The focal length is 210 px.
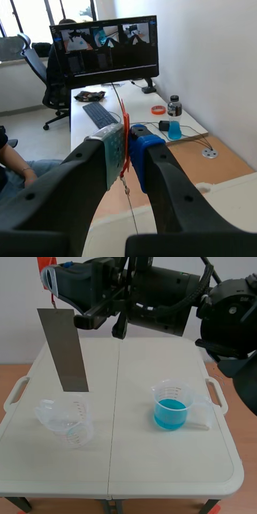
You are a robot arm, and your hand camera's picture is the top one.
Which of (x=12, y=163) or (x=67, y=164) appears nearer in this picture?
(x=67, y=164)

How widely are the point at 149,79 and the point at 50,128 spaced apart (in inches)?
66.71

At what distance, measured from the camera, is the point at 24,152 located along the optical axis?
2411 mm

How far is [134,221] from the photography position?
0.441 m

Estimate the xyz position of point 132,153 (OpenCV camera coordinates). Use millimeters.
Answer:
(3, 15, 121)

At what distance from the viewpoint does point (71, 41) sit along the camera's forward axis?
122.2 cm

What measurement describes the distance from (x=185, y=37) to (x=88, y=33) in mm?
552

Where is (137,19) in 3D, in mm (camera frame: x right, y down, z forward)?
(55, -635, 1209)

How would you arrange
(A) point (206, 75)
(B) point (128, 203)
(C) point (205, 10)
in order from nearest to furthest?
(B) point (128, 203) < (C) point (205, 10) < (A) point (206, 75)

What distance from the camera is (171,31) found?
1.280 meters

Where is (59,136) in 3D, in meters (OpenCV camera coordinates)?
(-0.826, 0.093, 2.598)

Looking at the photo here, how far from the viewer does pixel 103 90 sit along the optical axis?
1.732 metres

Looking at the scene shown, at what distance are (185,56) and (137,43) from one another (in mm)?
311

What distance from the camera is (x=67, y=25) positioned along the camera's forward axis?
1.182 metres

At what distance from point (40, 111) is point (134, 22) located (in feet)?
8.275

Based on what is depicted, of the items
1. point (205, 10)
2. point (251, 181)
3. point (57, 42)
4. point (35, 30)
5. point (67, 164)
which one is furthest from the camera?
point (35, 30)

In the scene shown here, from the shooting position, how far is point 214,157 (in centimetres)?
90.0

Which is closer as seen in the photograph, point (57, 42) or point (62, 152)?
point (57, 42)

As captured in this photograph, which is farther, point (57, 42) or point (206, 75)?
point (57, 42)

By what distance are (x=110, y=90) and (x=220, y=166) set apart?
1.109 meters

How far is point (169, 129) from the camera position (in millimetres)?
1044

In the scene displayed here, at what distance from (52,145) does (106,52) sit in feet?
4.985

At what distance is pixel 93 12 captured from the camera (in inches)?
126.42
